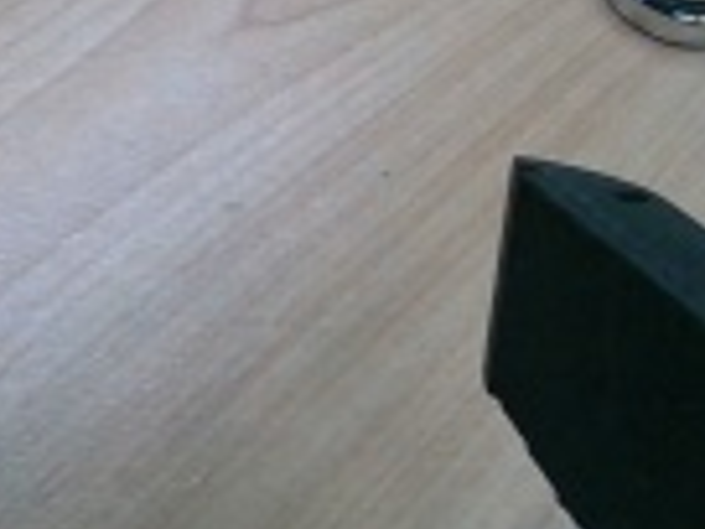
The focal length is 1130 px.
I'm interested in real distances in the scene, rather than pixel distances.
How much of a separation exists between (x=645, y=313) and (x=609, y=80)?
0.100 meters

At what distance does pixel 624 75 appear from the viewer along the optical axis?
0.597 ft

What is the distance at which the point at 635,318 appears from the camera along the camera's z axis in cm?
8.8

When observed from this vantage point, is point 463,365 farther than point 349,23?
No

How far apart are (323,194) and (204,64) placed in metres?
0.026

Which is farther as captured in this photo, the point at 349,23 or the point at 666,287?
the point at 349,23

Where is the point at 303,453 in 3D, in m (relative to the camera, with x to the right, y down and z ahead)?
(-0.006, 0.021, 0.133)

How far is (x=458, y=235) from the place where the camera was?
6.16 inches

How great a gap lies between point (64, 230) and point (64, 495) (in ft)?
0.113

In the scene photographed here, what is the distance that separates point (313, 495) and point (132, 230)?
0.039 meters

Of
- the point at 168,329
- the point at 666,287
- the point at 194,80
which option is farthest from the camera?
the point at 194,80

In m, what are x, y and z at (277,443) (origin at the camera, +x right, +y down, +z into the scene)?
(-0.009, 0.020, 0.133)

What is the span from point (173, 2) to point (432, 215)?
0.160 ft

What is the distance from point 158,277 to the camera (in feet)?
0.457

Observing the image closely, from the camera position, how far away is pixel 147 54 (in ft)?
0.518

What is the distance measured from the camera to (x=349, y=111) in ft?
0.534

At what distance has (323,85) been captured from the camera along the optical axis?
16.4 centimetres

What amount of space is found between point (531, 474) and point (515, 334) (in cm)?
4.1

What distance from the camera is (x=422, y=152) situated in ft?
0.533

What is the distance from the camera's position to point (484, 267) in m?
0.155

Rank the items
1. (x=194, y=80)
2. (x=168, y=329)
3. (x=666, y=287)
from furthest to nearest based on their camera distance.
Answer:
1. (x=194, y=80)
2. (x=168, y=329)
3. (x=666, y=287)

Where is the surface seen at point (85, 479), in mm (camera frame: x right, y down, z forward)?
(-29, 24, 123)
